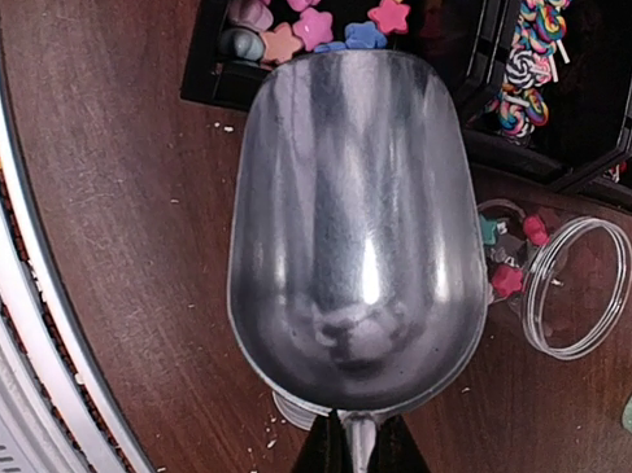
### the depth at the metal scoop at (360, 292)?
9.4 cm, roughly.

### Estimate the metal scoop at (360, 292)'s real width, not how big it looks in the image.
The metal scoop at (360, 292): about 5.8 cm.

